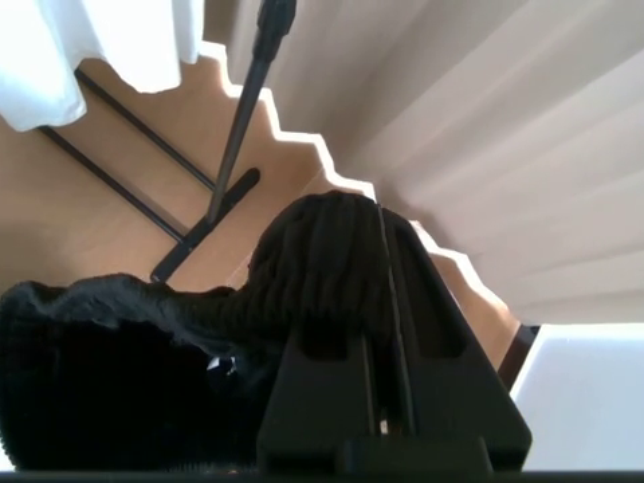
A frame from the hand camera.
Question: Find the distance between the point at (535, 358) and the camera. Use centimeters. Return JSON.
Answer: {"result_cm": 124.0}

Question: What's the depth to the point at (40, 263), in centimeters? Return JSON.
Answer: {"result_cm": 99.8}

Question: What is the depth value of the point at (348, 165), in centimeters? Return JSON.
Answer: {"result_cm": 125.3}

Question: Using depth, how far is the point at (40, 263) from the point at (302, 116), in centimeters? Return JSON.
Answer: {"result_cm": 73.5}

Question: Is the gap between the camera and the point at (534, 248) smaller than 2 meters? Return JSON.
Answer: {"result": true}

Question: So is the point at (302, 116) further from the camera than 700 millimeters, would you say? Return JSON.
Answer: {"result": true}

